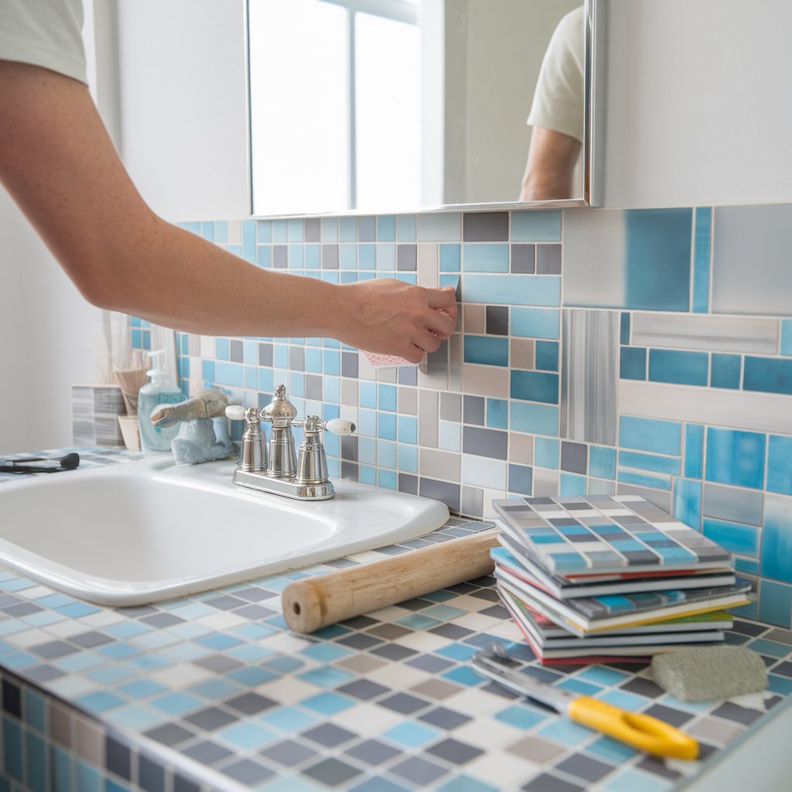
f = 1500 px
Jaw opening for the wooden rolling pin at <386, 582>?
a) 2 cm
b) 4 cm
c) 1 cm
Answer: b
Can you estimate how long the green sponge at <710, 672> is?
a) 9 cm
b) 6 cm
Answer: a
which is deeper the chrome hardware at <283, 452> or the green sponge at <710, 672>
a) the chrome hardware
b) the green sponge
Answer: a
